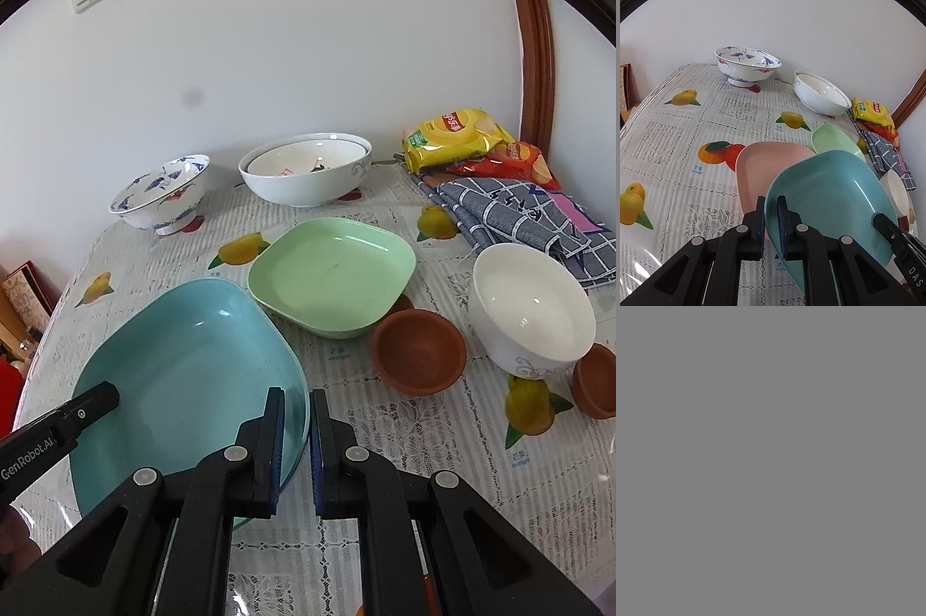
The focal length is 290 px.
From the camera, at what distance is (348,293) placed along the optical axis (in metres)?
0.28

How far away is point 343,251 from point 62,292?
0.80m

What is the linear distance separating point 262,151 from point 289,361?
16.93 inches

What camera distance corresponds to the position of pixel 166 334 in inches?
6.81

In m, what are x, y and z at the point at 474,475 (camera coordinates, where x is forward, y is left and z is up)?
(0.154, -0.117, -0.113)

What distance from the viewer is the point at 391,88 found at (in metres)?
0.41

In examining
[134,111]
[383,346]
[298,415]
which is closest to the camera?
[298,415]

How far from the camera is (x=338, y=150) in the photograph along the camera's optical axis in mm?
433

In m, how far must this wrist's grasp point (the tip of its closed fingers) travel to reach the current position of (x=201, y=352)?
0.07

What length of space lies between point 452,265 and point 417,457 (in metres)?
0.20

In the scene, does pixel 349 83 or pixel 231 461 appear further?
pixel 349 83

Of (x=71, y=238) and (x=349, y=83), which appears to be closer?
(x=349, y=83)

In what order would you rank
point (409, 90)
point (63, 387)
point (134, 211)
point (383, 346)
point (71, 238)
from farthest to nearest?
1. point (71, 238)
2. point (409, 90)
3. point (134, 211)
4. point (63, 387)
5. point (383, 346)

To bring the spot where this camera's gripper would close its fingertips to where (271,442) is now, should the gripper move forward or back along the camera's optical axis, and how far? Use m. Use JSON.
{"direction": "back", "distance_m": 0.047}

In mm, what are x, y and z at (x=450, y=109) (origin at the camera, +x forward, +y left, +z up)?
(431, -285, 398)

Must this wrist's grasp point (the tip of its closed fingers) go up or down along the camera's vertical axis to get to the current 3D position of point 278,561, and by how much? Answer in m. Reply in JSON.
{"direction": "down", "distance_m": 0.121}

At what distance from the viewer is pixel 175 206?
365 millimetres

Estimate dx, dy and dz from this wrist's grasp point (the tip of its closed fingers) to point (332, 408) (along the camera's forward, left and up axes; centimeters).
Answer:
(8.2, -2.3, -3.1)

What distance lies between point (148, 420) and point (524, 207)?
447 millimetres

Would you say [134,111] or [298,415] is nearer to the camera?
[298,415]

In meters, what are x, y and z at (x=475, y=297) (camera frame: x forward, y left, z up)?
(0.189, -0.122, 0.009)

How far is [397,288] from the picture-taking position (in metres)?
0.27

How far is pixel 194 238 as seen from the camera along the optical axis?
394mm

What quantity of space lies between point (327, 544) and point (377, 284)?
22.8 cm

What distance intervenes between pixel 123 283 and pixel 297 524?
1.224 feet

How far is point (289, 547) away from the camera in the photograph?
0.469 feet

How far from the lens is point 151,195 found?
44.9 cm
